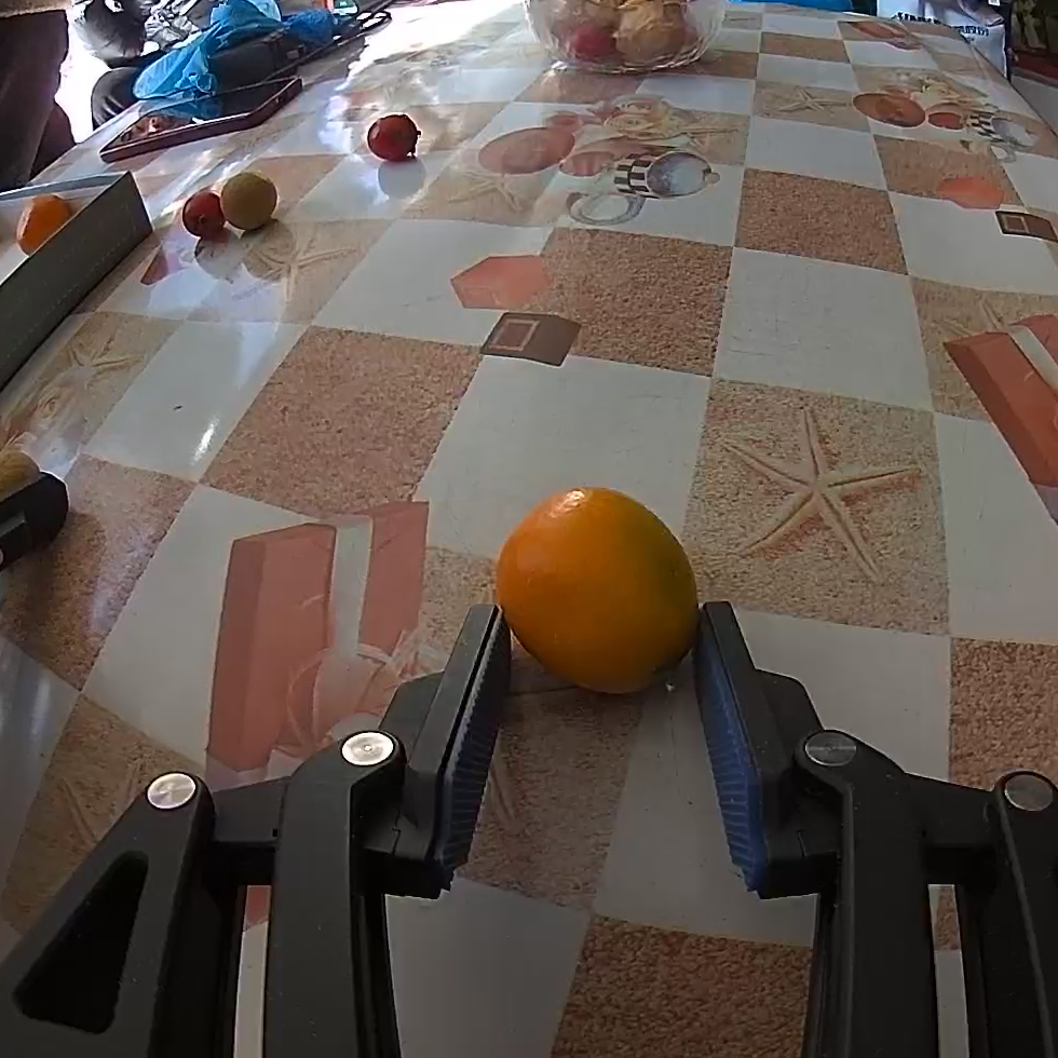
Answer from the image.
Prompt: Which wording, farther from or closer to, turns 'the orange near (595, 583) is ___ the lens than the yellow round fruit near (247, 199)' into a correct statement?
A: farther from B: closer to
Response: B: closer to

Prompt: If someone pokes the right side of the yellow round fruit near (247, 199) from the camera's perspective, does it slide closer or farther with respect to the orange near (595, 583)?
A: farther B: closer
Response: A: farther

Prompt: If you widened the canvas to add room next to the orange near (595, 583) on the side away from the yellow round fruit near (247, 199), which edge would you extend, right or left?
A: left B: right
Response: B: right

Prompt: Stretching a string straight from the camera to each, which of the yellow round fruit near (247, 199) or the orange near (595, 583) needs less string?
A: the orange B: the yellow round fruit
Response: A: the orange

